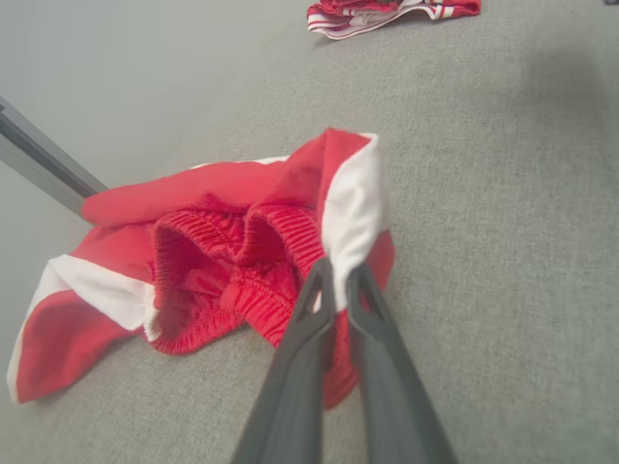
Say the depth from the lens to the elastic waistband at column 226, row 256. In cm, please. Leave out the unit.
16.1
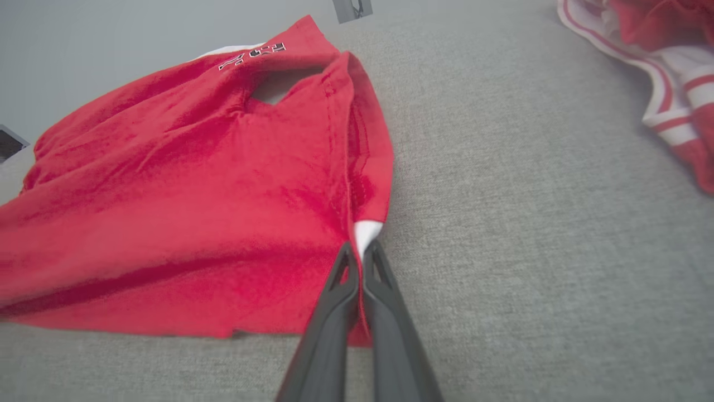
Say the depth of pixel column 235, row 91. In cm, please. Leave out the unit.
19.5
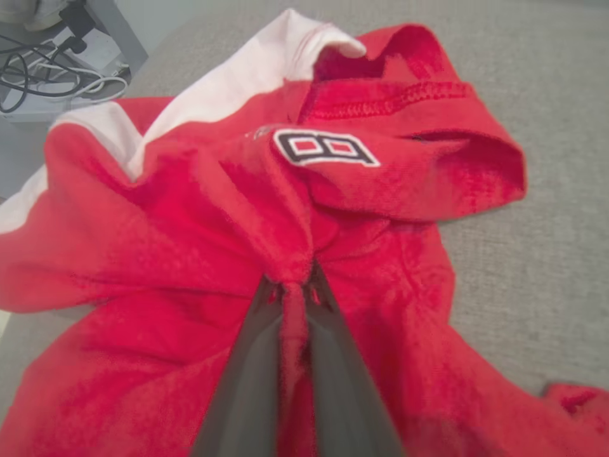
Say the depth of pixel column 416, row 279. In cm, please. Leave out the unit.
11.1
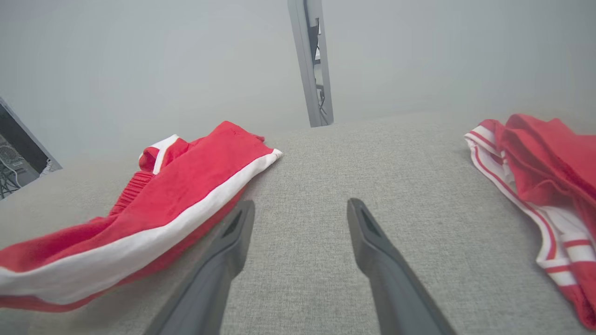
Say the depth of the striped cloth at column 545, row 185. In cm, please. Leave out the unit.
14.7
